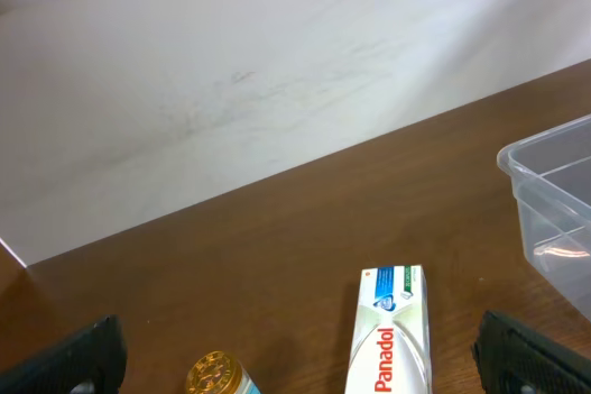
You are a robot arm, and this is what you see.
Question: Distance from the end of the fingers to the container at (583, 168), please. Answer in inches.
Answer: Approximately 12 inches

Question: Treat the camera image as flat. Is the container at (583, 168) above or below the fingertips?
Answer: Above

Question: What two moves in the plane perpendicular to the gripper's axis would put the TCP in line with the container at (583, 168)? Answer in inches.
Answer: 9 inches to the right, then 1 inch down

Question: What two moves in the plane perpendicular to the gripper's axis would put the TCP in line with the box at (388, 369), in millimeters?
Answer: 56 millimeters to the right / 127 millimeters down

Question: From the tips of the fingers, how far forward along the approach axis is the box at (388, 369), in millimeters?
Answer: Approximately 92 millimeters

